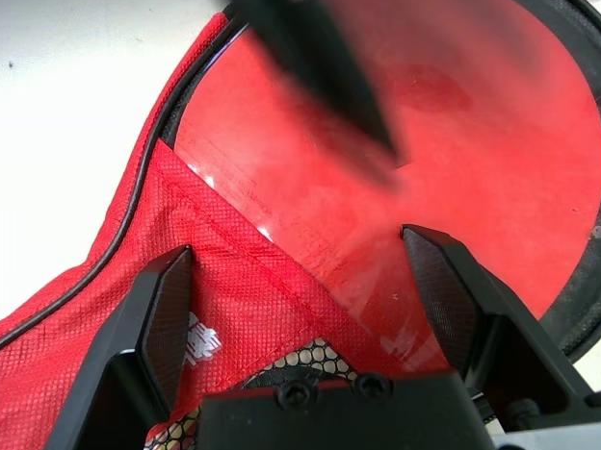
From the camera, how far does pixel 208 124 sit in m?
0.14

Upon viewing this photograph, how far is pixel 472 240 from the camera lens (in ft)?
0.46

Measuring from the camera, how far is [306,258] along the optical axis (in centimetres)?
12.9

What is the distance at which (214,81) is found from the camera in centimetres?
14.3

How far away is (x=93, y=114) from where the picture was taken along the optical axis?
0.14 m

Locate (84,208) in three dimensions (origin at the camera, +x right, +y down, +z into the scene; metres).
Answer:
(-0.076, -0.006, 0.132)

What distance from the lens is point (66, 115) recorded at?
135mm

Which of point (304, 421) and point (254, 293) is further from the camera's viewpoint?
point (254, 293)

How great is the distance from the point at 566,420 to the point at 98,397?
0.08 m

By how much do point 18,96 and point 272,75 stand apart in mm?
92

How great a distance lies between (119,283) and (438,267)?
0.10 metres

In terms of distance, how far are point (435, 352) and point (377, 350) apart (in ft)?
0.07

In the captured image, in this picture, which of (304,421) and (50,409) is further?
(50,409)

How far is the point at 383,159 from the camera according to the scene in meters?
0.15

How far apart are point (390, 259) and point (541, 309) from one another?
0.204 feet

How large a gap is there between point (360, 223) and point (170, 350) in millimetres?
75

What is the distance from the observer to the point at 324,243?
131 mm

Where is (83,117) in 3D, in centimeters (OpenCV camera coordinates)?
(-7.9, -3.9, 13.6)

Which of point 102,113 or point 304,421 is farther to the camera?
point 102,113

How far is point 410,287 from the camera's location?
13.2 cm

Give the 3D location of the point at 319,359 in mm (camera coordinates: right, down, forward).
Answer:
(6, 44, 123)
